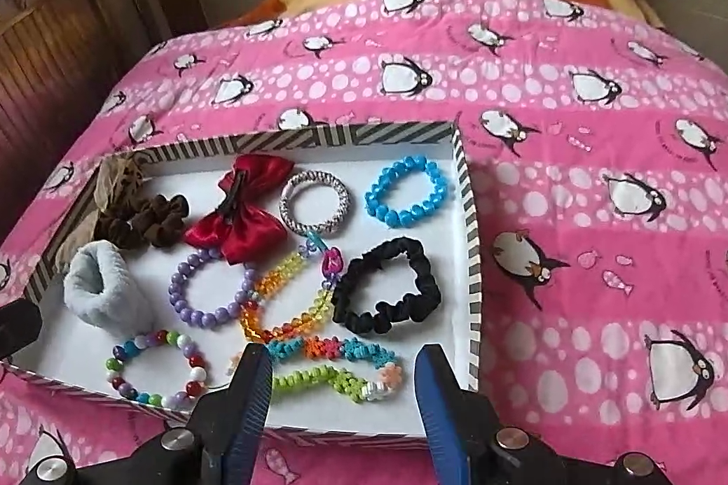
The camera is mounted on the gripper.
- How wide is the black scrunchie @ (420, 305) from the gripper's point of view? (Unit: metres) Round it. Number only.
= 0.06
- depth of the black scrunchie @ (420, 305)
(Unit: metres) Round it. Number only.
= 0.24
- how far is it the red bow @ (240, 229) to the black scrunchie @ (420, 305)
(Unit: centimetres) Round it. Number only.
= 14
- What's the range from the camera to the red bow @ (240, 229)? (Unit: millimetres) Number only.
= 302
